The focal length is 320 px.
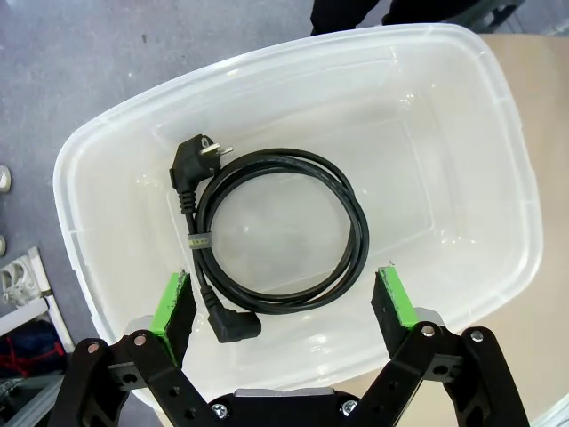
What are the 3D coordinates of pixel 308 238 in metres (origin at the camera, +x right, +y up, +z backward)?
(0.022, -0.019, -0.295)

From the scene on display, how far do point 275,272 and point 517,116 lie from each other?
24.8cm

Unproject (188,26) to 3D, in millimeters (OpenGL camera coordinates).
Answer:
(-392, 790, -1121)

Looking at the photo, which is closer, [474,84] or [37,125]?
[474,84]

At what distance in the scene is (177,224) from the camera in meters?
0.289

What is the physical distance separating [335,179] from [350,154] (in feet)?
0.127

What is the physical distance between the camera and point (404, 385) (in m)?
0.075

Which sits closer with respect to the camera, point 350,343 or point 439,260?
point 350,343

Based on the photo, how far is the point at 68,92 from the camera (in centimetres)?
112.0

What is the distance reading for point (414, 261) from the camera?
0.301 meters

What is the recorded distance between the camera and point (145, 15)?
110.7 cm

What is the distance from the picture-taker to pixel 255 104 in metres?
0.242

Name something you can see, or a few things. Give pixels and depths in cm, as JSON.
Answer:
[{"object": "bin", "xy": [524, 191], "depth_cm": 19.6}]

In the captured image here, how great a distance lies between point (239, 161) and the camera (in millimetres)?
267

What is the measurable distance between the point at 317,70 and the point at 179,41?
118.7 centimetres

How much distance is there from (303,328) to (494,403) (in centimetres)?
20.5

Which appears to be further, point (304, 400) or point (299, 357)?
point (299, 357)

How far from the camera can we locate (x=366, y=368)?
0.194 m
